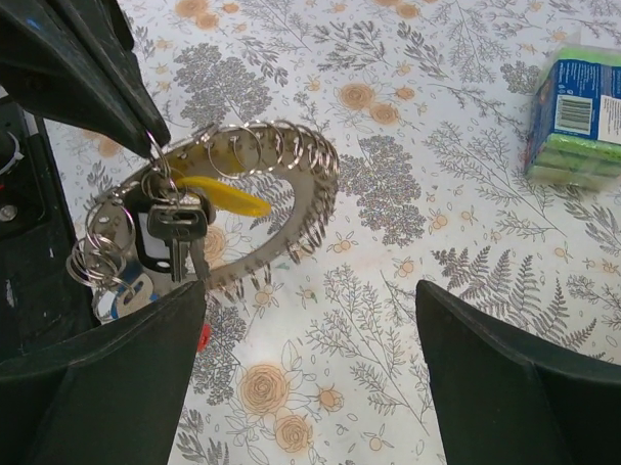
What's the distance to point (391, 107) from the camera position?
0.450 m or so.
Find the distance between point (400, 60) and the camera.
The camera is 0.482 m from point (400, 60).
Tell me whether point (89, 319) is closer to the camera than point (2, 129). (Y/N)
Y
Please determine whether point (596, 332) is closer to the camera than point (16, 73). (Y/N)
N
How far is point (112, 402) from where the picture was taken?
I'd say 0.081 m.
